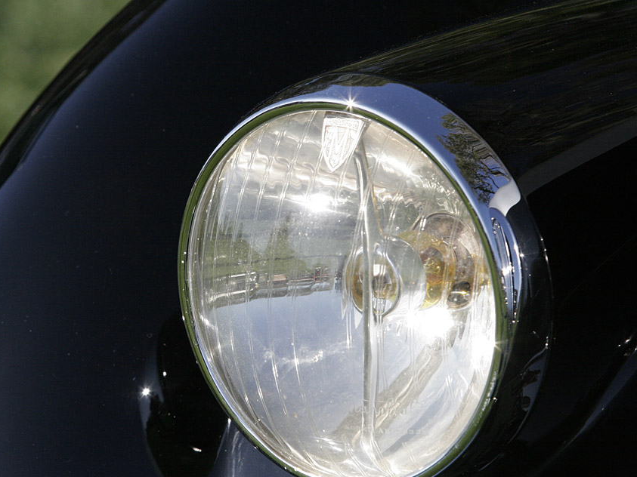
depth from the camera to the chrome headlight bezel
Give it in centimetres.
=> 63.6 cm
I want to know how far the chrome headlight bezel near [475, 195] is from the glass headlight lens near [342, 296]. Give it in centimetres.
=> 13.0 cm
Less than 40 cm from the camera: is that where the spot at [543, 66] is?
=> no
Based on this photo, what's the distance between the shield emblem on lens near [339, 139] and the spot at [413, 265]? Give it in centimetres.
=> 8.4 cm
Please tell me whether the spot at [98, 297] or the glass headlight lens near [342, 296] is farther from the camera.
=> the spot at [98, 297]
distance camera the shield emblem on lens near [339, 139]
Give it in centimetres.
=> 70.4 cm
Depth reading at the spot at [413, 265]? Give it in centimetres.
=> 69.8 cm
